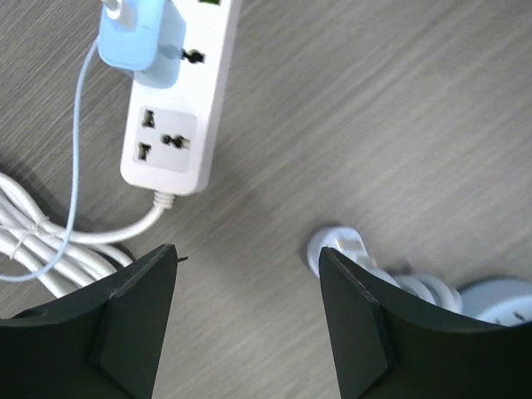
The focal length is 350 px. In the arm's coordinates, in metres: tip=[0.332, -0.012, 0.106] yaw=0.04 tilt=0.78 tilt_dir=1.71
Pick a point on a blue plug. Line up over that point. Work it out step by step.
Blue plug: pixel (139, 40)
Spot straight below the gripper: (262, 225)
Error right in the image ≈ -0.051 m
Error up in the image ≈ 0.095 m
Image right, in the arm's axes = (cos(yaw), sin(yaw)) = (cos(0.04), sin(0.04)) = (0.999, 0.040)
Image up, in the arm's axes = (-sin(yaw), cos(yaw)) = (-0.040, 0.999)
Move = error right × image right + error up × image up = -0.051 × (0.999, 0.040) + 0.095 × (-0.040, 0.999) = (-0.055, 0.093) m
New position = tip + move = (0.332, -0.012) + (-0.055, 0.093) = (0.277, 0.081) m
Distance to move = √((-0.055)² + 0.093²) = 0.108 m
Lined up to begin with (within 0.02 m)? 0.108 ≥ 0.02, so no
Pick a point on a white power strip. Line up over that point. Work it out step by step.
White power strip: pixel (172, 115)
Spot straight below the gripper: (262, 225)
Error right in the image ≈ -0.050 m
Error up in the image ≈ 0.068 m
Image right, in the arm's axes = (cos(yaw), sin(yaw)) = (cos(0.04), sin(0.04)) = (0.999, 0.040)
Image up, in the arm's axes = (-sin(yaw), cos(yaw)) = (-0.040, 0.999)
Move = error right × image right + error up × image up = -0.050 × (0.999, 0.040) + 0.068 × (-0.040, 0.999) = (-0.053, 0.066) m
New position = tip + move = (0.332, -0.012) + (-0.053, 0.066) = (0.279, 0.054) m
Distance to move = √((-0.053)² + 0.066²) = 0.085 m
Lined up to begin with (within 0.02 m)? 0.085 ≥ 0.02, so no
